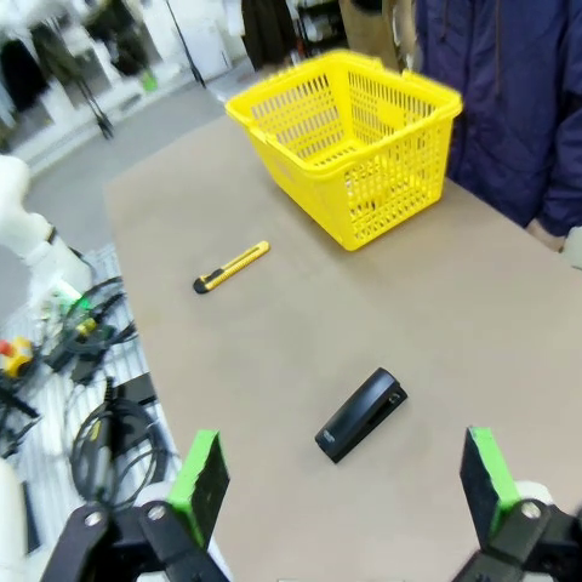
Q: Please give distance of the basket at (349,138) from the stapler at (361,416).
A) 16.8 inches
B) 23.8 inches
A: B) 23.8 inches
Q: Before I go further, how long is the stapler at (361,416)?
A) 4.5 inches
B) 2.2 inches
C) 1.1 inches
A: A) 4.5 inches
Q: What's nearer the camera in this picture, the knife at (230,266) or the basket at (349,138)?
A) the basket
B) the knife
A: B) the knife
Q: What's the depth of the stapler at (361,416) in this frame?
A) 40.5 inches
B) 88.8 inches
C) 18.5 inches
A: C) 18.5 inches
Q: What's the distance from my viewpoint to the person at (519,98)?
A) 14.5 inches
B) 25.7 inches
A: B) 25.7 inches
